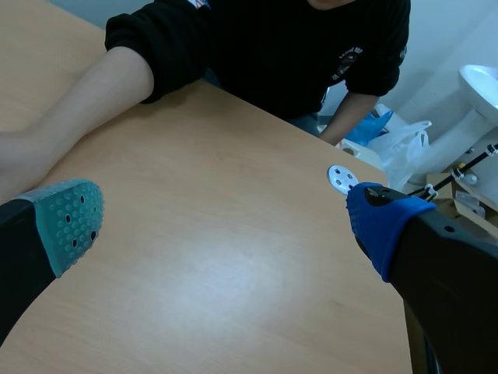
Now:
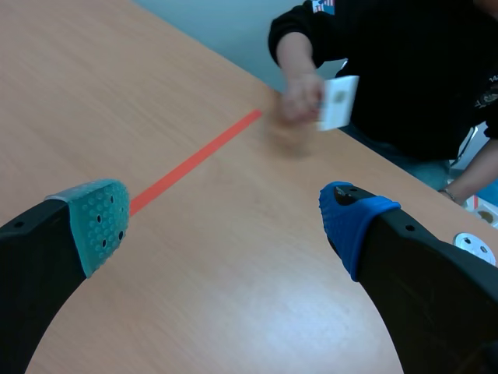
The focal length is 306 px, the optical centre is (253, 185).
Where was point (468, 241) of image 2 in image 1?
[338, 172]
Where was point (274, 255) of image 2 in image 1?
[170, 219]
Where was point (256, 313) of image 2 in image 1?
[162, 281]
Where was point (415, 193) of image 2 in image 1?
[293, 138]
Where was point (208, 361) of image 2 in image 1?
[119, 344]
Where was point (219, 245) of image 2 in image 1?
[107, 223]
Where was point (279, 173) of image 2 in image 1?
[160, 136]
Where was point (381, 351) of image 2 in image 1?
[284, 281]
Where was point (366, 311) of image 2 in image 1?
[266, 251]
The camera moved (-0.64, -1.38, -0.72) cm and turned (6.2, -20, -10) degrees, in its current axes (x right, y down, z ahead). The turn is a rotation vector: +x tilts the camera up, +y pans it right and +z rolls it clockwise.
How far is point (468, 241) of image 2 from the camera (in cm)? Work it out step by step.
Match in image 1: (338, 172)
Lens distortion: small
Without the rotation = (338, 172) rotated by (-6.2, 20, 10) degrees = (470, 234)
Disparity in y = 234 − 241 = -7 px, too small to triangulate
Depth ≈ 53.9 cm
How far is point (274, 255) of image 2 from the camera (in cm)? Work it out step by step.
Match in image 1: (170, 219)
Lens distortion: small
Without the rotation = (170, 219) rotated by (-6.2, 20, 10) degrees = (271, 246)
Disparity in y = 246 − 255 = -9 px, too small to triangulate
Depth ≈ 43.2 cm
